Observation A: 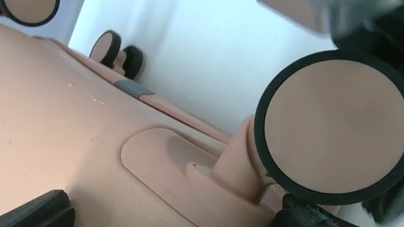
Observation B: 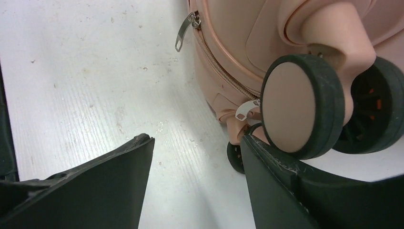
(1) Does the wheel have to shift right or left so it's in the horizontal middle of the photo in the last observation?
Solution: left
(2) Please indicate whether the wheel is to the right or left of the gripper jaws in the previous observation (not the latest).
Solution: right
